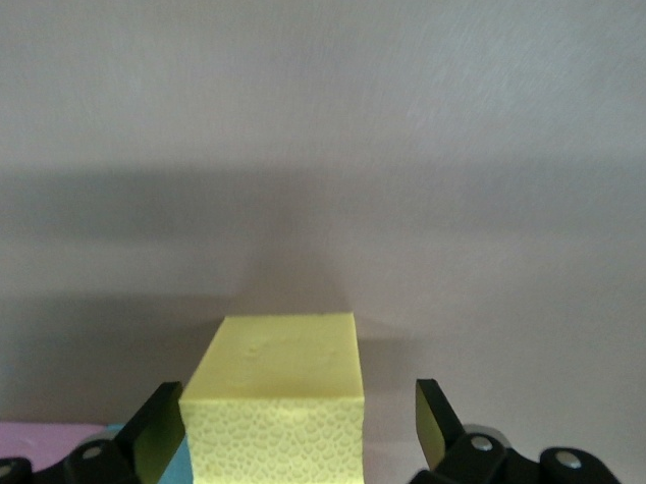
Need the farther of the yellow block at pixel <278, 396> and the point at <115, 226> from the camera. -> the point at <115, 226>
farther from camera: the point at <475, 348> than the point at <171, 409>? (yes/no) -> yes
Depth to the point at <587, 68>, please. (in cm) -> approximately 15.3 centimeters
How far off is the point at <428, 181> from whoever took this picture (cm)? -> approximately 16.5 centimeters
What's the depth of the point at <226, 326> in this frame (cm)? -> approximately 17.4 centimeters
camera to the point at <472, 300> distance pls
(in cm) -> approximately 17.8 centimeters
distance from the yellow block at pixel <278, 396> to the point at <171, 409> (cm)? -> approximately 4.4 centimeters
